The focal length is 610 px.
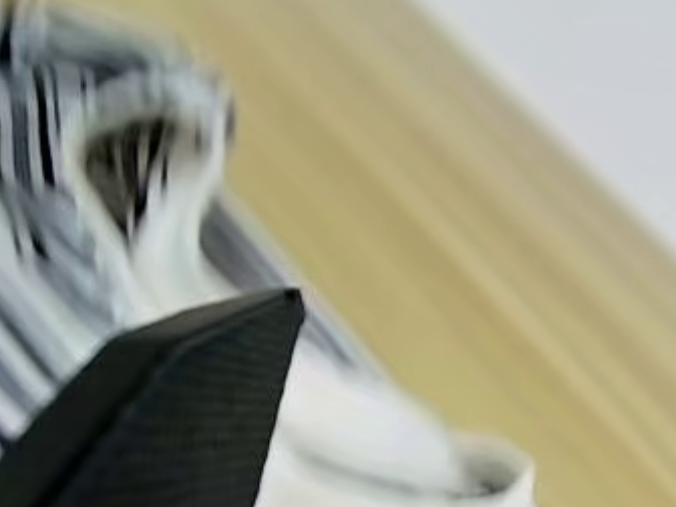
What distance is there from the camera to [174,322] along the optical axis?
0.264 feet

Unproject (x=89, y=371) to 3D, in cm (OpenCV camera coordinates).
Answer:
(-2.6, 1.3, 7.1)

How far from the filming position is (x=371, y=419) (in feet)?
0.739

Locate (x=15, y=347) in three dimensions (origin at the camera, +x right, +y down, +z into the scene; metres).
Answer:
(-0.092, 0.027, 0.199)

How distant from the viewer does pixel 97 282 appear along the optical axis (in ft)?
0.693

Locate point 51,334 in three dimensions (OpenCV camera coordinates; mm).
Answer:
(-84, 24, 203)

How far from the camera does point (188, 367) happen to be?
7.2 cm

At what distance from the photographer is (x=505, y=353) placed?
319 mm

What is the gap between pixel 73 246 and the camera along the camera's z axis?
0.215m

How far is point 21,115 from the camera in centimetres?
22.4

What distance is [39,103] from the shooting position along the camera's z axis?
0.227 m

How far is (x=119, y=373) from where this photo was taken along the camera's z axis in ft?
0.226

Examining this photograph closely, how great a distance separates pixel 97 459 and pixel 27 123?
192 mm
